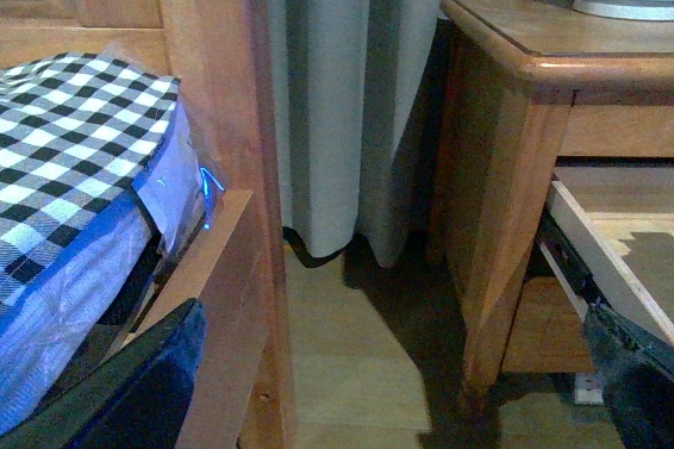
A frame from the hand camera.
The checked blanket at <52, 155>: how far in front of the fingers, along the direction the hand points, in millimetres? 146 millimetres.
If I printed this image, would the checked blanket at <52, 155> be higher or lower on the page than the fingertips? Higher.
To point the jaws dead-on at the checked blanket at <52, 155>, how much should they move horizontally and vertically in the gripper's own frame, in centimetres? Left 15.9 centimetres / down 2.2 centimetres.
